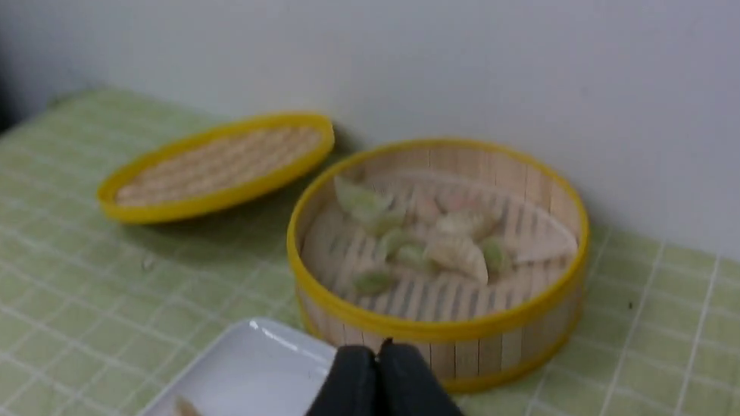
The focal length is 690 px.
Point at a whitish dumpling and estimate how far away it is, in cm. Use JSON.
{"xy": [451, 250], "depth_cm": 59.3}
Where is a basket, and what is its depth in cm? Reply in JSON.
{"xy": [488, 329], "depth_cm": 49.9}
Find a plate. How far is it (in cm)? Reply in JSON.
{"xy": [250, 383], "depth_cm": 56.4}
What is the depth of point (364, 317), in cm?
51.9
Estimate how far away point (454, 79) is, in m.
0.683
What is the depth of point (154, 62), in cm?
93.2
